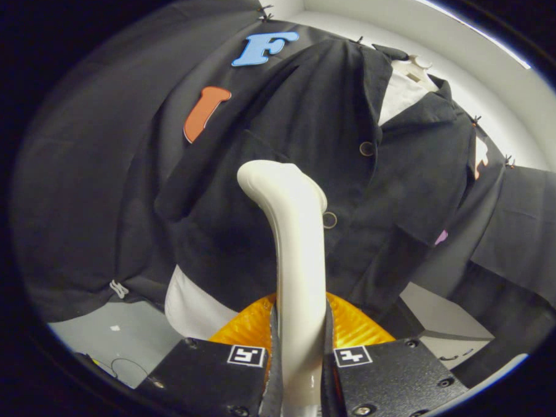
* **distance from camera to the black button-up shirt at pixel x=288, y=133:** 24 centimeters
